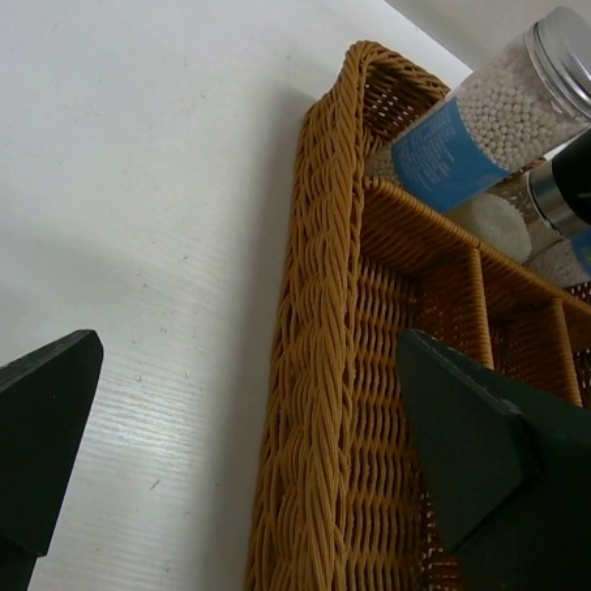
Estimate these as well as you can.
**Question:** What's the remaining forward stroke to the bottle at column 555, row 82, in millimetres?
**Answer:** 138 millimetres

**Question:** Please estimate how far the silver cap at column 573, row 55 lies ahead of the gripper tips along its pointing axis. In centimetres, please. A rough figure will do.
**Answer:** 14 centimetres

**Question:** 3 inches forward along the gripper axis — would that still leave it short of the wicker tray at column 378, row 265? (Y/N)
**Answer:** Y

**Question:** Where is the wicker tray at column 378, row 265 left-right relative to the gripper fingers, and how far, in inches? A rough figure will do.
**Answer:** 3 inches to the right

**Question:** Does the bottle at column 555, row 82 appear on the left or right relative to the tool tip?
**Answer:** right

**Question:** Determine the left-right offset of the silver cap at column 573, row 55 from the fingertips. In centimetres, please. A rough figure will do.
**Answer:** 15 centimetres to the right

